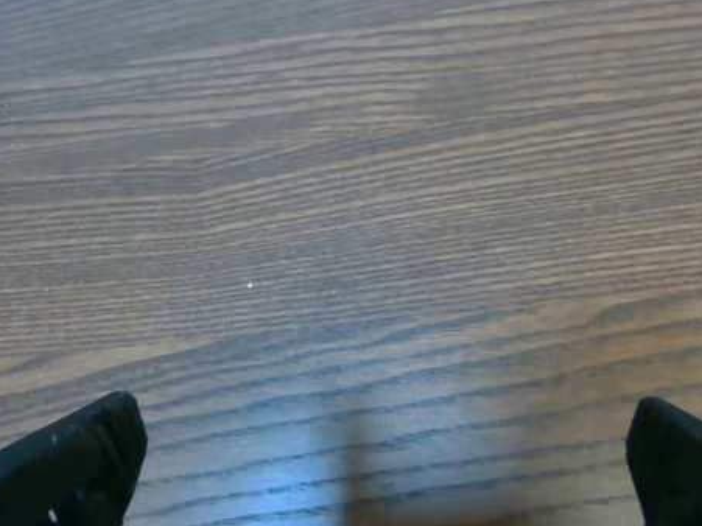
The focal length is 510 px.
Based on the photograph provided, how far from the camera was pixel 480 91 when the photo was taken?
237mm

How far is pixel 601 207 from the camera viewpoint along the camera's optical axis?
20.2 centimetres

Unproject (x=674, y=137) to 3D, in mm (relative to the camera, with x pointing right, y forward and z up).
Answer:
(138, 208, 54)

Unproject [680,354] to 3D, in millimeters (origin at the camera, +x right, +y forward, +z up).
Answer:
(117, 173, -32)

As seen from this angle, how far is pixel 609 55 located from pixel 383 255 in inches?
5.72

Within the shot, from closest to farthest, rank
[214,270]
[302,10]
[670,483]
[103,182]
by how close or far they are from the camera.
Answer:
[670,483]
[214,270]
[103,182]
[302,10]

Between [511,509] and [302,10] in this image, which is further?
[302,10]

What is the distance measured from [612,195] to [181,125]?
8.09 inches

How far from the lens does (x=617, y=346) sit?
0.179 m

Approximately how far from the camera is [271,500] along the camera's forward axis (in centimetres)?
18.0

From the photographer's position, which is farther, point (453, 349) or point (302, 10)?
point (302, 10)

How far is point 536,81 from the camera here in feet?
0.765

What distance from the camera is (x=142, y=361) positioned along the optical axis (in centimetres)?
21.1

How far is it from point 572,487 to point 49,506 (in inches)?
5.95

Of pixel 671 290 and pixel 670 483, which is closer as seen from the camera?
pixel 670 483

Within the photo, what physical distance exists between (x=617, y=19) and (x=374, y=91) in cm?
12.4

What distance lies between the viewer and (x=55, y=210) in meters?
0.253

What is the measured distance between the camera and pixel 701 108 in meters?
0.212

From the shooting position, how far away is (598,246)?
0.195 metres

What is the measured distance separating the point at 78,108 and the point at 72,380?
15.0 centimetres

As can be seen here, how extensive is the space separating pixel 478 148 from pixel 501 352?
0.092m

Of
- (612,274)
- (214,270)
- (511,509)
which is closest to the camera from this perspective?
(511,509)

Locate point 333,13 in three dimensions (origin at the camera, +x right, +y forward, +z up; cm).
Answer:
(-0.9, 27.7, 13.5)
